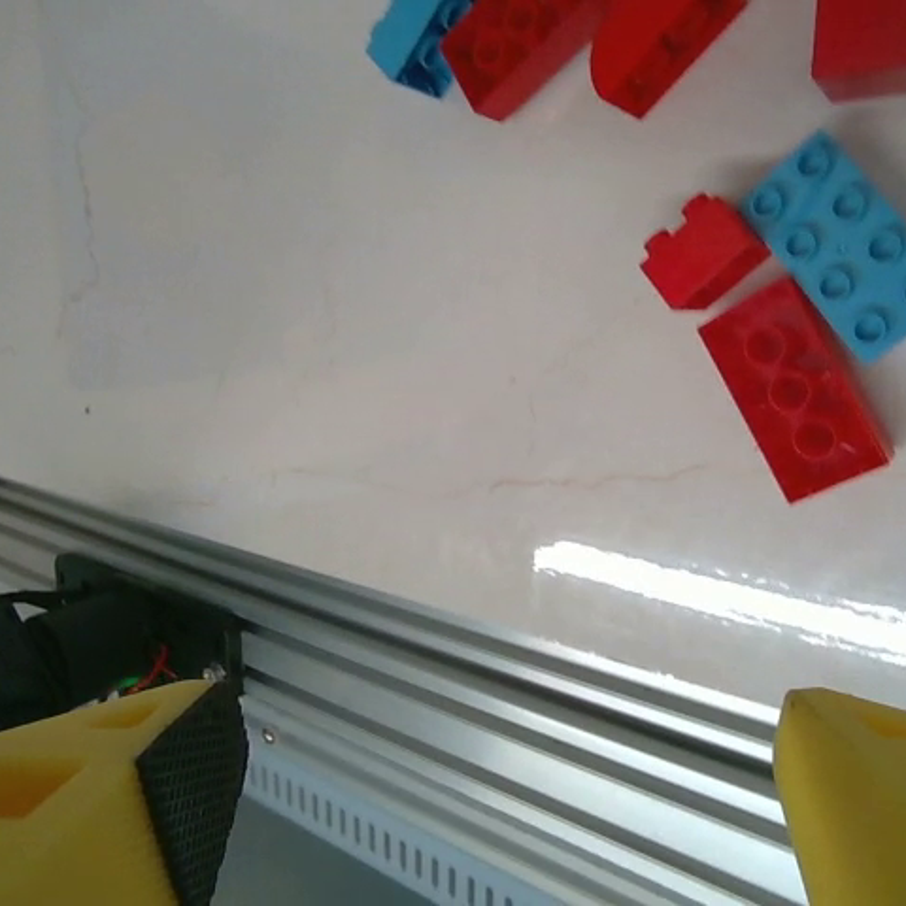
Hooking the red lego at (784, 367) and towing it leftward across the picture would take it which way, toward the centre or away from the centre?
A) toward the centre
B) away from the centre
A
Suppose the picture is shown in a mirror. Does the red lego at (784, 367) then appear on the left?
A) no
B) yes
B
